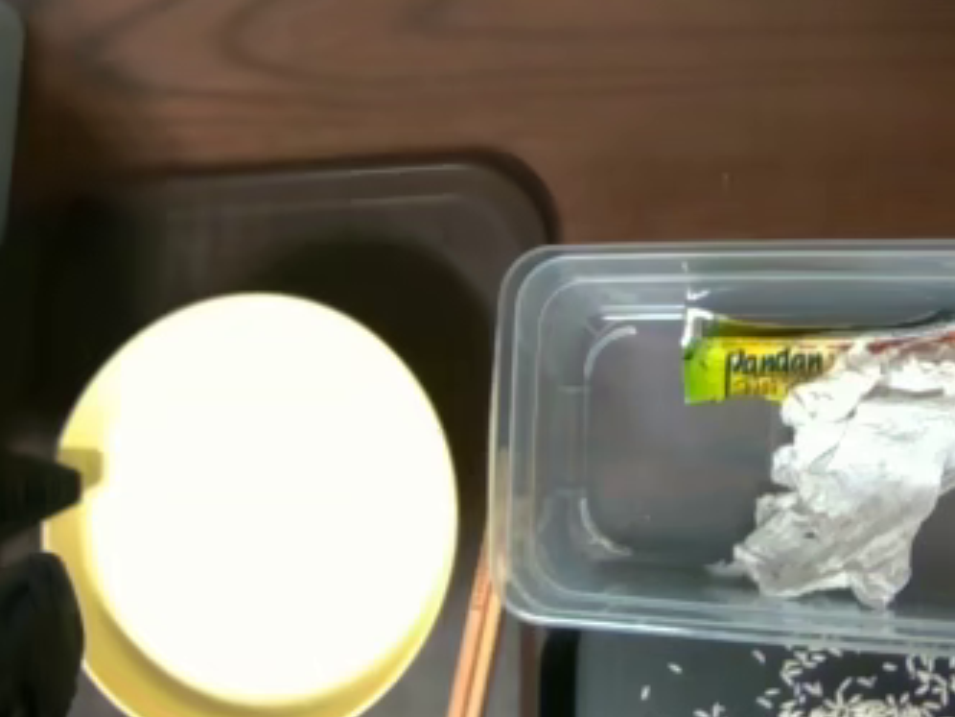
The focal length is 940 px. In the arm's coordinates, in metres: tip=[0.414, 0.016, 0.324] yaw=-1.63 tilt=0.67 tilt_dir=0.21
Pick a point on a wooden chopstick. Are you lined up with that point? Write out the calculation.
Wooden chopstick: pixel (481, 629)
Going straight down, the gripper lands at: (686, 536)
Offset right in the picture ≈ -0.091 m
Offset up in the picture ≈ -0.040 m
Picture right, in the arm's axes = (cos(yaw), sin(yaw)) = (cos(-1.63), sin(-1.63)) = (-0.059, -0.998)
Picture up, in the arm's axes = (-sin(yaw), cos(yaw)) = (0.998, -0.059)
Move = offset right * picture right + offset up * picture up = -0.091 * (-0.059, -0.998) + (-0.040) * (0.998, -0.059) = (-0.035, 0.093) m
Goal = tip + move = (0.414, 0.016) + (-0.035, 0.093) = (0.379, 0.109) m
Distance to move = sqrt((-0.035)^2 + 0.093^2) = 0.099 m
Lined up (within 0.02 m)? 0.099 >= 0.02, so no
